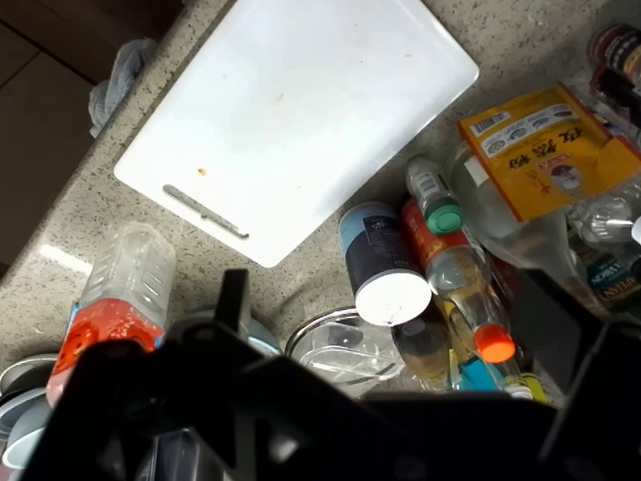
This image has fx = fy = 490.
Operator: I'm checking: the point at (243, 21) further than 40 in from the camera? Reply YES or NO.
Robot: NO.
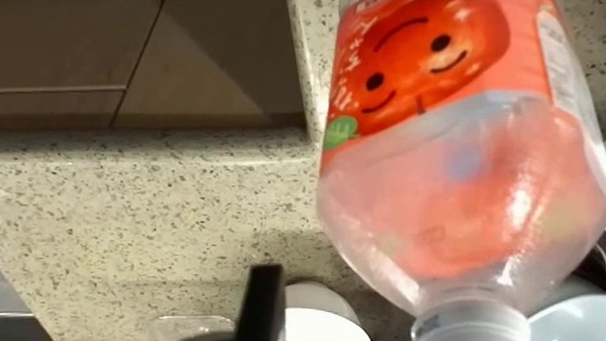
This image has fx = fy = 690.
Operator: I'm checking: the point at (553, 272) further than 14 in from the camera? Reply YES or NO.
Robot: NO.
